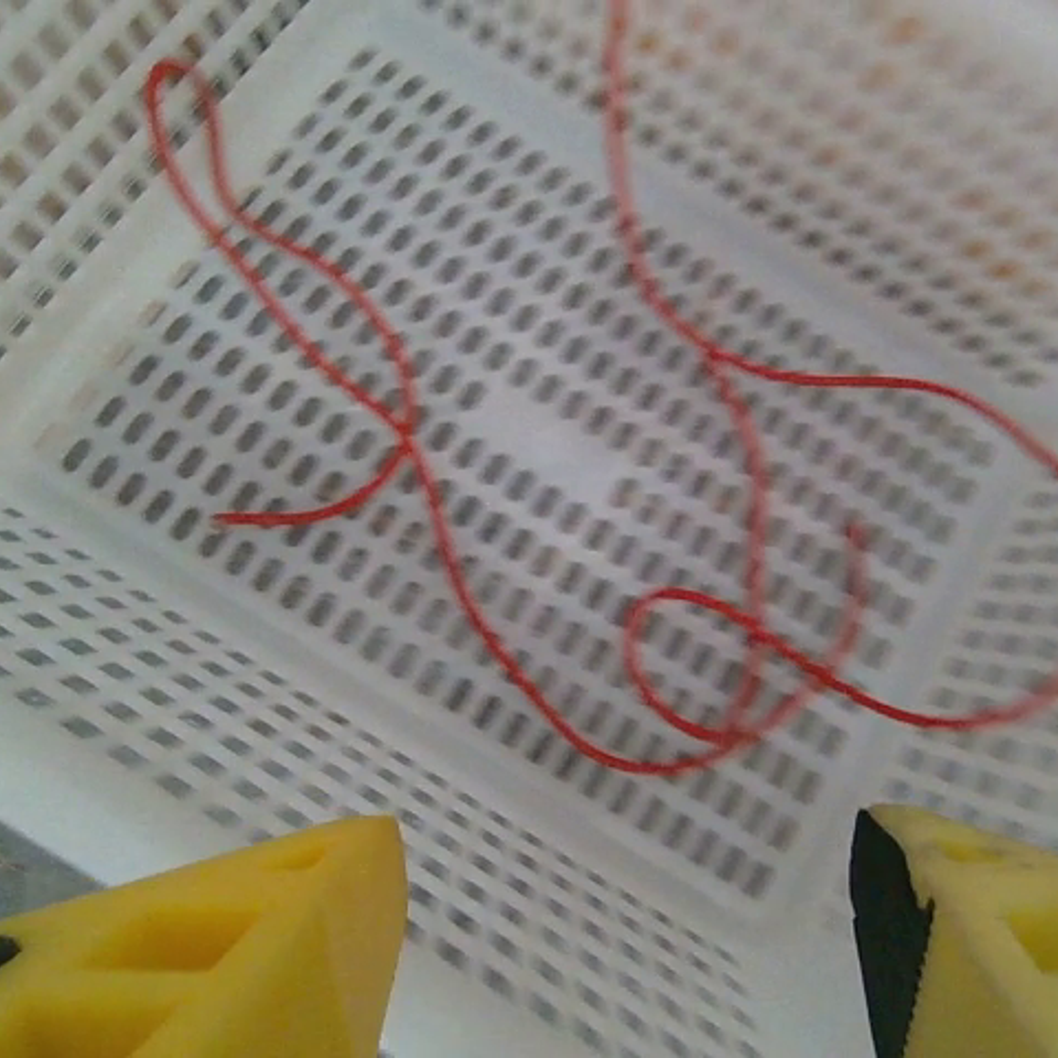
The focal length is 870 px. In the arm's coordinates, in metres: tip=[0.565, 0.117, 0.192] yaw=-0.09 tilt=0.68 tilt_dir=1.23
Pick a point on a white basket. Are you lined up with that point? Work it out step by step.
White basket: at (51, 728)
Spot straight below the gripper: (522, 763)
Offset right in the picture: about -0.091 m
Offset up in the picture: about 0.013 m
Picture right, in the arm's axes = (cos(yaw), sin(yaw)) = (cos(-0.09), sin(-0.09)) = (0.996, -0.090)
Picture up, in the arm's axes = (-sin(yaw), cos(yaw)) = (0.090, 0.996)
Move = offset right * picture right + offset up * picture up = -0.091 * (0.996, -0.090) + 0.013 * (0.090, 0.996) = (-0.089, 0.021) m
New position = tip + move = (0.565, 0.117) + (-0.089, 0.021) = (0.476, 0.138) m
Distance to move = sqrt((-0.089)^2 + 0.021^2) = 0.091 m
Lined up (within 0.02 m)? 0.091 >= 0.02, so no
